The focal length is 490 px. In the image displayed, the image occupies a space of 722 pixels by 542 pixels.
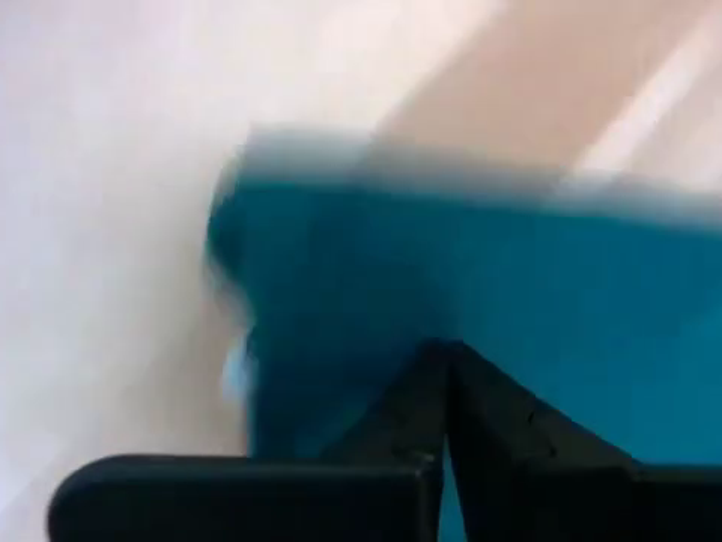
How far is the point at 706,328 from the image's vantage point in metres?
0.14

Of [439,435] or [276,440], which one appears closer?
[439,435]

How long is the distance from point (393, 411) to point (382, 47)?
0.09 metres

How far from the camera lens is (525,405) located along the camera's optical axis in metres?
0.07

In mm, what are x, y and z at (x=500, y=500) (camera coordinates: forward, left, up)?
(63, -19, -31)

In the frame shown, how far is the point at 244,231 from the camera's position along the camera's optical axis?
0.350ft

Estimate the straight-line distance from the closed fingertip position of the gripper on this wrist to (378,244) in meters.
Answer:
0.03

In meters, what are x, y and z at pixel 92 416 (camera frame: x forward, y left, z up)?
(0.101, 0.054, -0.029)

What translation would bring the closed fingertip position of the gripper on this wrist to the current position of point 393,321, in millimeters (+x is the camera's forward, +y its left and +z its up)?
(6, 10, 8)

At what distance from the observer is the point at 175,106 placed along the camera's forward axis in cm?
10.4

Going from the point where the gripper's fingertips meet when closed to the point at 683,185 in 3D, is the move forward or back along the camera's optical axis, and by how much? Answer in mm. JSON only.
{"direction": "forward", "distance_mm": 37}

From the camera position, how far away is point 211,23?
10.5 centimetres

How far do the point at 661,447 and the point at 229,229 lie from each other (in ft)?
0.46

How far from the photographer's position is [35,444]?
98 millimetres

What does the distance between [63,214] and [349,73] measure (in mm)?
67

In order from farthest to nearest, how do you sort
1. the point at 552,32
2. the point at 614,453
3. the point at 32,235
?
the point at 552,32
the point at 32,235
the point at 614,453

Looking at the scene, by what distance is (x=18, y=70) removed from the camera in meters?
0.10

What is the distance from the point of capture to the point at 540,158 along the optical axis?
0.13 meters

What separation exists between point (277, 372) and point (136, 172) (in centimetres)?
5.1

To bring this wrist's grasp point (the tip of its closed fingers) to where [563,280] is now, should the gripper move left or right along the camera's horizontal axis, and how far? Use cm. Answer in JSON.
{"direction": "right", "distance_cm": 3.7}

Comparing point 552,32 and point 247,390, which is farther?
point 552,32

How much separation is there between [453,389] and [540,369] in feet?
0.18

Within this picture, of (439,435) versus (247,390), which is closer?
(439,435)

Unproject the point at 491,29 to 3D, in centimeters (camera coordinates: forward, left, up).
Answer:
(12.4, -3.4, 6.3)

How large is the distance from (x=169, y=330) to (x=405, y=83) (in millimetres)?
78

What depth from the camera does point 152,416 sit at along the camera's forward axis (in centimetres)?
10.4

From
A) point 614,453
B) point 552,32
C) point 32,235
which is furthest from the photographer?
point 552,32
